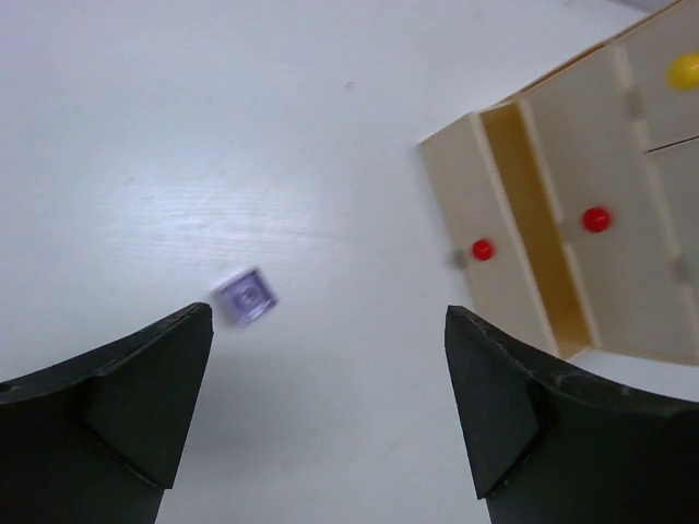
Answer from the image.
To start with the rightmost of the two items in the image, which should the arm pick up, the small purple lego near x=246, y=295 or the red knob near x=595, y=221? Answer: the red knob
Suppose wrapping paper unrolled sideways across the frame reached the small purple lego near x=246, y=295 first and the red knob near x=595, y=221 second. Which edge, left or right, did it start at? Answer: left
